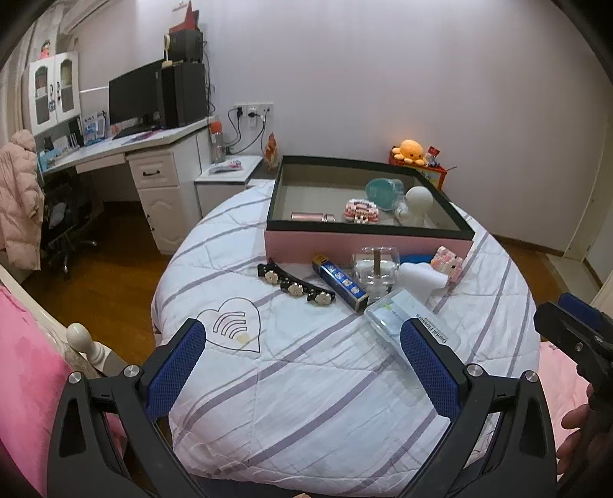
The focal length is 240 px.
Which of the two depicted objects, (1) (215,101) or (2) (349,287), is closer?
(2) (349,287)

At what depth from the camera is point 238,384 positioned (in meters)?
0.169

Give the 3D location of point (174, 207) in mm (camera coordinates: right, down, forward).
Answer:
(-665, -234, 1100)

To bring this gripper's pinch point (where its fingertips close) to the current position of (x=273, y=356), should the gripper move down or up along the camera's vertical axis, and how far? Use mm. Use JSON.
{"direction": "down", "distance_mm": 56}

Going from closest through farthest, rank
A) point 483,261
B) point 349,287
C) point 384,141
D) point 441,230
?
point 349,287
point 441,230
point 483,261
point 384,141

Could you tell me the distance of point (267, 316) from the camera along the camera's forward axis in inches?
8.80

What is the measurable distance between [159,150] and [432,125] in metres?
1.549

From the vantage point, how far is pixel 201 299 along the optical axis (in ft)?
0.764

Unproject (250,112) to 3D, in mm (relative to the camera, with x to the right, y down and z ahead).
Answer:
(-305, -846, 1227)

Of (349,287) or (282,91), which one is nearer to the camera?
(349,287)

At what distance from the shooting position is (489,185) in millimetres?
1329

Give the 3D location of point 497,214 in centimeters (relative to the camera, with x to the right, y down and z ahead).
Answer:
(165.2, -31.7, 146.1)

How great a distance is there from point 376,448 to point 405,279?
0.165 m

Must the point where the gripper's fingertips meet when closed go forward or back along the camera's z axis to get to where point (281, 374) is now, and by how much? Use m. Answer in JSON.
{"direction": "forward", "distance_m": 0.049}

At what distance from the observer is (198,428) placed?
0.139 metres

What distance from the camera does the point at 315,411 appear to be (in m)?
0.155

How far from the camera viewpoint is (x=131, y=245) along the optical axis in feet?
4.537

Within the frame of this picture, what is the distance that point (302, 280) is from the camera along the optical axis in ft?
0.832

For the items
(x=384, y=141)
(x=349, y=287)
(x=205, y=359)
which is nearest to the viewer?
(x=205, y=359)

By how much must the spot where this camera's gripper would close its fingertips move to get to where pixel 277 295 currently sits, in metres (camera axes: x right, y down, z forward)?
(-0.024, 0.011, 0.115)

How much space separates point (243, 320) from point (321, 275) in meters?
0.101

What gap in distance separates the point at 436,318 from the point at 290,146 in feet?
4.569

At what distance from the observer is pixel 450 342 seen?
168 millimetres

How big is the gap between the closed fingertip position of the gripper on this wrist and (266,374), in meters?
0.087

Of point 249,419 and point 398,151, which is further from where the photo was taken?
point 398,151

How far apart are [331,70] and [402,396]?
57.18 inches

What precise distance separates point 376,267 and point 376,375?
11.0 centimetres
